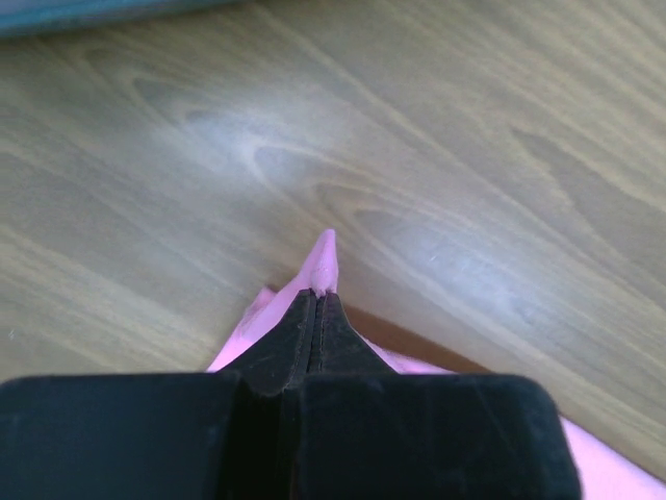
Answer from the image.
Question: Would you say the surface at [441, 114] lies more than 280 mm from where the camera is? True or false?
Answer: false

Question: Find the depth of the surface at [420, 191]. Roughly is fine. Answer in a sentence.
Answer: The surface at [420, 191] lies at roughly 204 mm from the camera.

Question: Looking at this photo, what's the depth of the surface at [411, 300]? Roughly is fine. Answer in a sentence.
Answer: The photo places the surface at [411, 300] at a depth of 212 mm.

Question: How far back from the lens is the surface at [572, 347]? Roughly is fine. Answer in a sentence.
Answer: The surface at [572, 347] appears at a camera distance of 224 mm.

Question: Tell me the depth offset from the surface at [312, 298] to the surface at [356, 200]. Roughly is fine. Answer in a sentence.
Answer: The surface at [356, 200] sits deeper in the scene than the surface at [312, 298], by 68 mm.

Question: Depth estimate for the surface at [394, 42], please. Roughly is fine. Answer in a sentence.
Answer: Along the camera's viewing axis, the surface at [394, 42] is 192 mm out.

